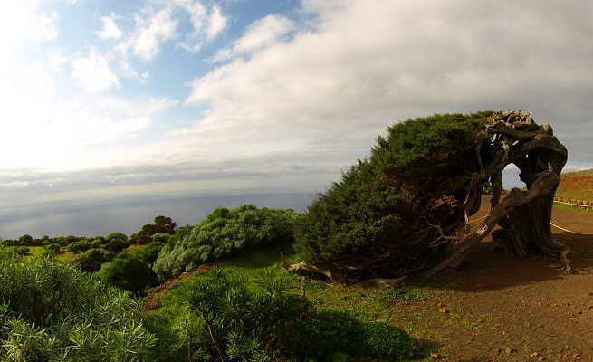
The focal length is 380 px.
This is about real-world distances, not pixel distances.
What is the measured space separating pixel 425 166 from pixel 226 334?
7891 millimetres

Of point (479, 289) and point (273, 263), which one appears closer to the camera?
point (479, 289)

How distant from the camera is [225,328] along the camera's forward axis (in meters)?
6.81

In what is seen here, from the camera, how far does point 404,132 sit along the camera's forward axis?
12.4 m

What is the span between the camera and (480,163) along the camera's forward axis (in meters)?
12.4

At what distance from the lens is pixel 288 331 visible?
6891 millimetres

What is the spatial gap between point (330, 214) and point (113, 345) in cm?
807

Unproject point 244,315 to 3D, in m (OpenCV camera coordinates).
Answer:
(-0.92, 2.40, 6.70)

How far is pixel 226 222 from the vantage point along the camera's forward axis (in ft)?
55.8

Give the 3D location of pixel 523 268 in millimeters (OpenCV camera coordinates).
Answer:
(7514, 2889, 12430)

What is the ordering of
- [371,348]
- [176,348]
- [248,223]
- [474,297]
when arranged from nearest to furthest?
[176,348], [371,348], [474,297], [248,223]

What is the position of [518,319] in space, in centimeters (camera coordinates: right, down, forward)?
(525, 329, 889)

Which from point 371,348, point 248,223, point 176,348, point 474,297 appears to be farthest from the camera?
point 248,223

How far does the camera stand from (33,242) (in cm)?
2612

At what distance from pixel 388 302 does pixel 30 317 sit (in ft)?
26.8

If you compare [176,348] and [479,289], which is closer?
[176,348]

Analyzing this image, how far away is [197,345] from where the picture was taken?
6.93m

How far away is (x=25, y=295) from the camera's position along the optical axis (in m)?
5.96

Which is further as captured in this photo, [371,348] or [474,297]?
[474,297]

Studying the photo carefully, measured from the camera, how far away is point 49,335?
516cm

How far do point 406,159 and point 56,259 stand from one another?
9246 millimetres

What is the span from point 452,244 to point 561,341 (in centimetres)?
555

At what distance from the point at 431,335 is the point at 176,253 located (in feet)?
37.7
